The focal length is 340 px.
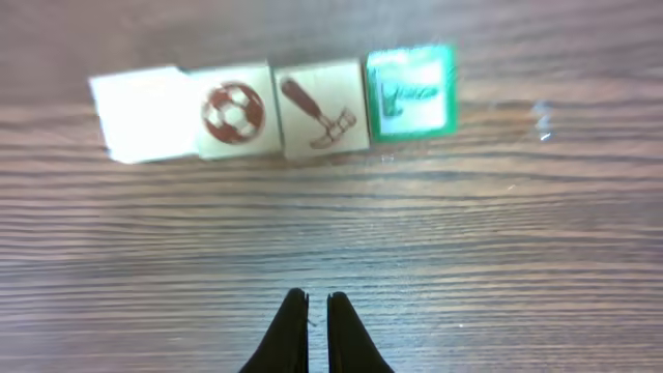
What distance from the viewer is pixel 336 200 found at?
153 millimetres

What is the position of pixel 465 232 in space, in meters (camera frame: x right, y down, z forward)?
(0.064, 0.022, 0.156)

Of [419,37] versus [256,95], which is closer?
[256,95]

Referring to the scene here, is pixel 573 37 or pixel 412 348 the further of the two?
pixel 412 348

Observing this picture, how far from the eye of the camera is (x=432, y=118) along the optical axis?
11.6cm

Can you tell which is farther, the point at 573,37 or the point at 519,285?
the point at 519,285

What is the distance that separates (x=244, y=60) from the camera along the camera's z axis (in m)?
0.141

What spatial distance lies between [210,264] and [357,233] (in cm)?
7.2

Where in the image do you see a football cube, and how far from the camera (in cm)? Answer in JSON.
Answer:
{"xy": [233, 115], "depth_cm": 11.6}

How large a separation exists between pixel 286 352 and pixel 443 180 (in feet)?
0.369

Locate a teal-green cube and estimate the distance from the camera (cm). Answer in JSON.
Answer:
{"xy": [411, 91], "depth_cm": 11.4}

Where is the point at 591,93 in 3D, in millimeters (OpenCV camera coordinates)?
(112, -39, 142)

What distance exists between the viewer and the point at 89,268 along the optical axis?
0.162 meters

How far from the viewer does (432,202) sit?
0.502 ft

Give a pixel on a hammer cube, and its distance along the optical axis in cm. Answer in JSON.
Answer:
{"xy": [323, 108], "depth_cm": 11.6}

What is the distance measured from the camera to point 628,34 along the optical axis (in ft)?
0.449

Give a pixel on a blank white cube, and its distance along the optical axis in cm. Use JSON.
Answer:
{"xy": [140, 115], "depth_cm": 11.7}

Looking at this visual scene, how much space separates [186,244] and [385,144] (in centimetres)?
10.3

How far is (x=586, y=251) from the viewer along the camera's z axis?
15.7 cm

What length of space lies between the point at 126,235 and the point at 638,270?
244mm

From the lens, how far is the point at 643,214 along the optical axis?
153 millimetres
